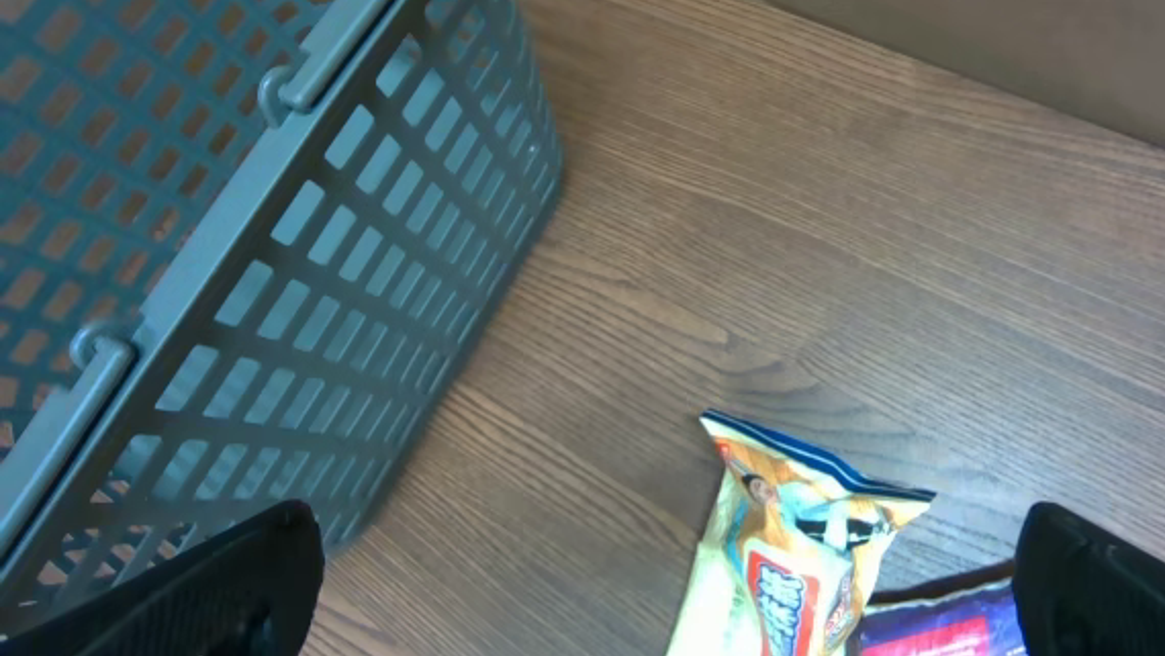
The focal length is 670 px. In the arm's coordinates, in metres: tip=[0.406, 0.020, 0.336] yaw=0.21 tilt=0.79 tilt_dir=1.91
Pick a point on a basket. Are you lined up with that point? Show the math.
Basket: pixel (278, 142)
Spot straight below the gripper: (717, 532)
Error right in the image ≈ -0.135 m
Error up in the image ≈ 0.121 m
Image right, in the arm's axes = (cos(yaw), sin(yaw)) = (cos(0.21), sin(0.21)) = (0.978, 0.208)
Image up, in the arm's axes = (-sin(yaw), cos(yaw)) = (-0.208, 0.978)
Move = error right · image right + error up · image up = -0.135 · (0.978, 0.208) + 0.121 · (-0.208, 0.978) = (-0.157, 0.090) m
Target = tip + move = (0.406, 0.020) + (-0.157, 0.090) = (0.249, 0.110) m
Length of the move = √((-0.157)² + 0.090²) = 0.181 m
Lined up (within 0.02 m)? 0.181 ≥ 0.02, so no
